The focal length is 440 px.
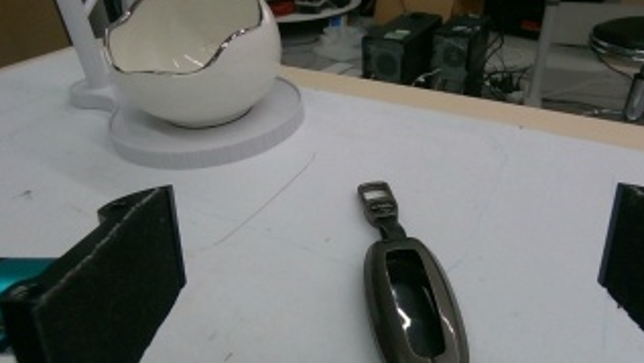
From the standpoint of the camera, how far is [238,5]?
0.370 metres

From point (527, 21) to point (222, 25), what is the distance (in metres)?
2.550

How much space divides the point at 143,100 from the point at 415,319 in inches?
9.91

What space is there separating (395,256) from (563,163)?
167mm

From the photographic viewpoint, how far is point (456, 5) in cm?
237.5

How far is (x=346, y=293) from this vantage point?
225mm

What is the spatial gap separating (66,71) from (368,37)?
1222mm

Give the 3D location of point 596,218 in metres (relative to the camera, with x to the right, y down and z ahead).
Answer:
(0.165, 0.022, 0.257)

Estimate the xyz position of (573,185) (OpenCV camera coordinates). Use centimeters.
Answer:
(16.8, 0.3, 28.5)

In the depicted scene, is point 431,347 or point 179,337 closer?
point 431,347

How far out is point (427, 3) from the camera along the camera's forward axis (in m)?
2.466

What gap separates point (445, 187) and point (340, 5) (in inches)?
111.78

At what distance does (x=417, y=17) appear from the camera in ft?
5.817

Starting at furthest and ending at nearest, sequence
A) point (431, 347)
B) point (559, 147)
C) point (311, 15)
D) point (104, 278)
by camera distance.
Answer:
1. point (311, 15)
2. point (559, 147)
3. point (431, 347)
4. point (104, 278)

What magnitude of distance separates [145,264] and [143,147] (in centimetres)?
28.8

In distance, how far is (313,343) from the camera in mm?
202

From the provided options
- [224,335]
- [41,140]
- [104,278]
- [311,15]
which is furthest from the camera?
[311,15]

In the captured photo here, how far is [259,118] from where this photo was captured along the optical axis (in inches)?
14.60

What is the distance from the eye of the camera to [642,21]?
1.199 metres

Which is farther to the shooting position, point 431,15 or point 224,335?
point 431,15

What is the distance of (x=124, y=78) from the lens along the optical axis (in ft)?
1.057

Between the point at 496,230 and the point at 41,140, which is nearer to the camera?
the point at 496,230

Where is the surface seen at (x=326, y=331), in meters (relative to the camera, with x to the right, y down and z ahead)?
(0.002, 0.071, 0.207)
